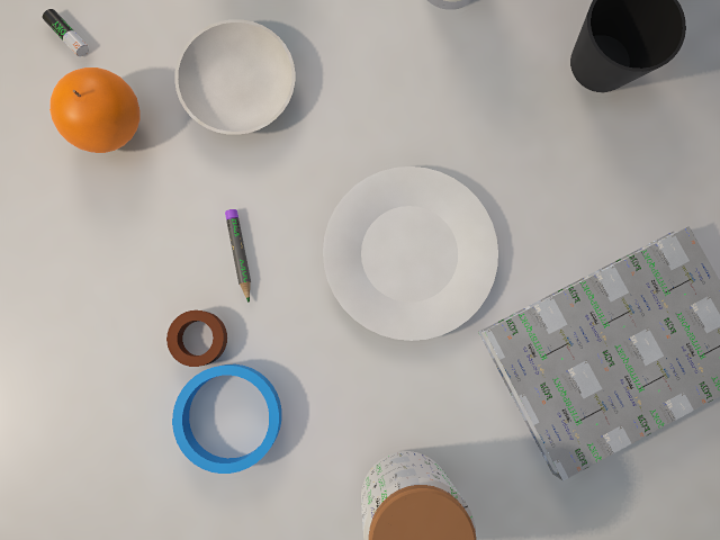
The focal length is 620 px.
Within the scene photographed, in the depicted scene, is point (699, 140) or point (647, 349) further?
point (699, 140)

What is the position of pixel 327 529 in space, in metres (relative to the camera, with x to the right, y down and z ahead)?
(-0.029, 0.233, 0.553)

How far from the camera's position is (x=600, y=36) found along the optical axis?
23.79 inches

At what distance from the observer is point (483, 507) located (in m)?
0.558

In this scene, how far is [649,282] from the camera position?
0.553 meters

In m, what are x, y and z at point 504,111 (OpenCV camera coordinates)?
(0.141, -0.154, 0.598)

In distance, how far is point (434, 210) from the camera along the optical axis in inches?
22.90

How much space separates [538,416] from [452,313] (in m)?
0.117

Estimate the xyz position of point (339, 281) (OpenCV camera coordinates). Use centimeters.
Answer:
(-1.9, 1.1, 56.4)

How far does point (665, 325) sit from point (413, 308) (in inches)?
8.84

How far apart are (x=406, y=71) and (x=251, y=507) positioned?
43.5cm

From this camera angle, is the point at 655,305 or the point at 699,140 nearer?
the point at 655,305

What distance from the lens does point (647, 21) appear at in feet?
1.857

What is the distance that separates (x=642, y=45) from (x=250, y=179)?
393 millimetres

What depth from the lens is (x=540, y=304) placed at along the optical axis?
550mm

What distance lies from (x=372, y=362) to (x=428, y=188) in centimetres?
17.1

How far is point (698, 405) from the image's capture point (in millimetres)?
542

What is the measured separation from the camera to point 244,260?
568 millimetres

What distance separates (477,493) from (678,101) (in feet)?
1.389

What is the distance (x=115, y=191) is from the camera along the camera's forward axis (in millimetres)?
583
